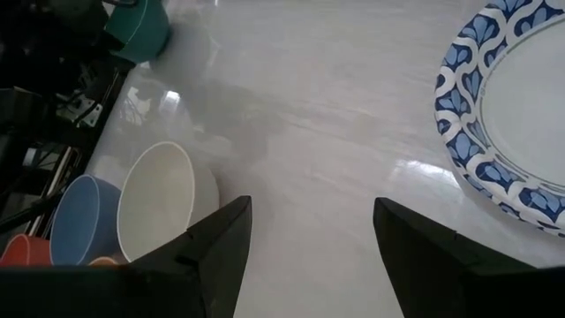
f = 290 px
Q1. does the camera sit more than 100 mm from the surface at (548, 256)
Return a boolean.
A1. True

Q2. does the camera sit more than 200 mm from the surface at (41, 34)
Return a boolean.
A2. True

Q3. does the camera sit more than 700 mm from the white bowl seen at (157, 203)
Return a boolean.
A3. False

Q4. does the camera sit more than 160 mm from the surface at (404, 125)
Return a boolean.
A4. True

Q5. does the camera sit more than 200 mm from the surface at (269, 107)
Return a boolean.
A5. True

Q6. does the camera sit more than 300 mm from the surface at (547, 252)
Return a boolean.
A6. False

